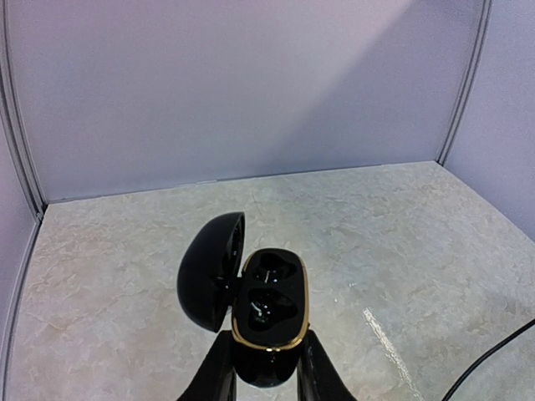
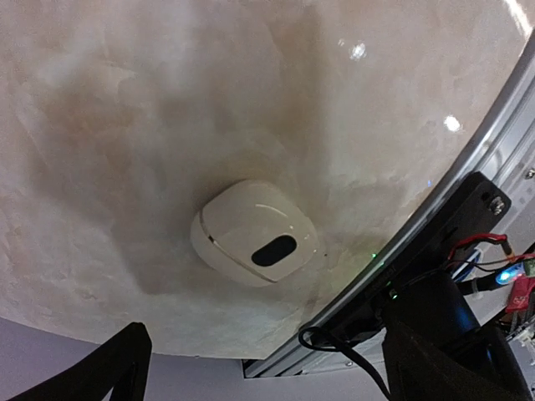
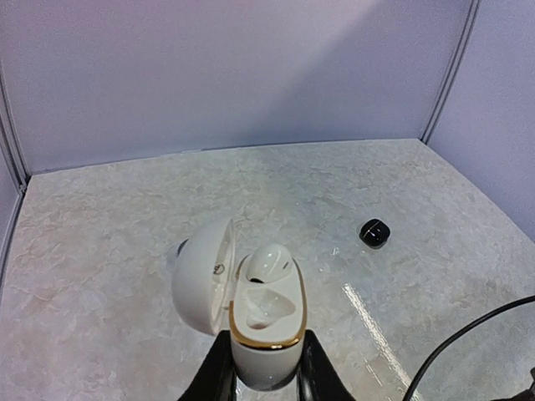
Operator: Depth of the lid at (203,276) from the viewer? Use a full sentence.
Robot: From where the picture was taken, the lid at (203,276) is about 87mm away.
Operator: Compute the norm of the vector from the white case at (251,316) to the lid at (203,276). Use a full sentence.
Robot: The real-world distance between the white case at (251,316) and the lid at (203,276) is approximately 22mm.
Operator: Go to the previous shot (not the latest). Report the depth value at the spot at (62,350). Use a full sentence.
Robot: Looking through the camera, the spot at (62,350) is about 207mm away.
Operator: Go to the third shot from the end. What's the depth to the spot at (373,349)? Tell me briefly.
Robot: The camera depth at the spot at (373,349) is 317mm.
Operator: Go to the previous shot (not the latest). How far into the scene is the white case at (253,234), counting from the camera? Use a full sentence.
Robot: The range from the camera to the white case at (253,234) is 107mm.
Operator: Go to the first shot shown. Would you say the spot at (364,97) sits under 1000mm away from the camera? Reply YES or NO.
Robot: YES
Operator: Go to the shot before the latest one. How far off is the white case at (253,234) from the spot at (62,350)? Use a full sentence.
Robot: Between the spot at (62,350) and the white case at (253,234), the distance is 262mm.
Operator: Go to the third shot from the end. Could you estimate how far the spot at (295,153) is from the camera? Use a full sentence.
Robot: Along the camera's viewing axis, the spot at (295,153) is 660mm out.
